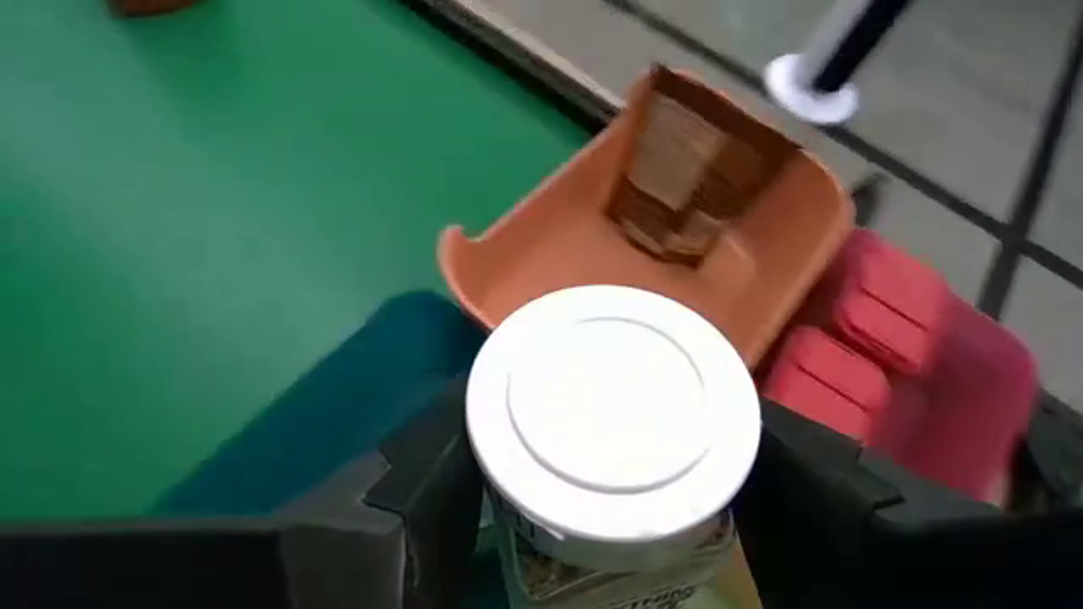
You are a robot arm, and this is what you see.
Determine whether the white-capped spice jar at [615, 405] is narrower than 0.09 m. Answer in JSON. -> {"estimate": true}
